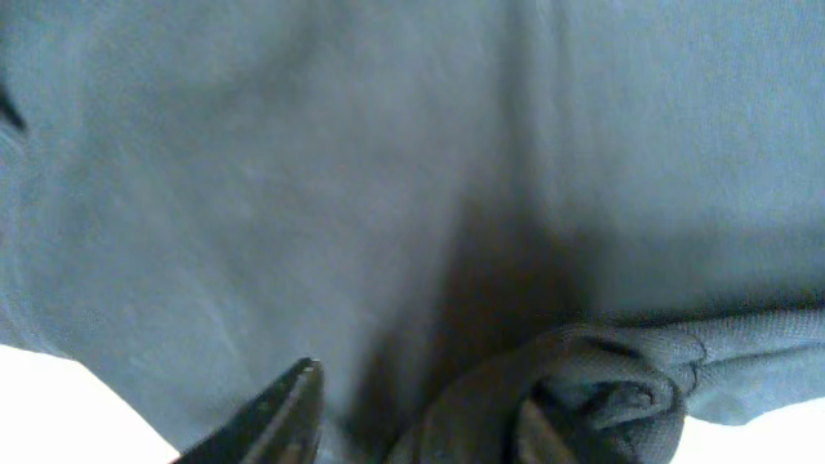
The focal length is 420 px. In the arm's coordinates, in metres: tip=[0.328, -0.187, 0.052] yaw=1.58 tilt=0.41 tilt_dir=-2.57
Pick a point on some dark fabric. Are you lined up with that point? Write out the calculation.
Dark fabric: pixel (374, 186)
Where the gripper would land: (444, 313)
Error right in the picture: about -0.026 m
Error up in the picture: about 0.043 m
Picture right, in the arm's axes = (cos(yaw), sin(yaw)) = (cos(1.58), sin(1.58)) = (-0.009, 1.000)
Picture up, in the arm's axes = (-sin(yaw), cos(yaw)) = (-1.000, -0.009)
Move = error right * picture right + error up * picture up = -0.026 * (-0.009, 1.000) + 0.043 * (-1.000, -0.009) = (-0.043, -0.026) m
Target = tip + move = (0.328, -0.187) + (-0.043, -0.026) = (0.285, -0.213) m
Distance to move = sqrt((-0.043)^2 + (-0.026)^2) = 0.050 m
Lined up (within 0.02 m)? 0.050 >= 0.02, so no
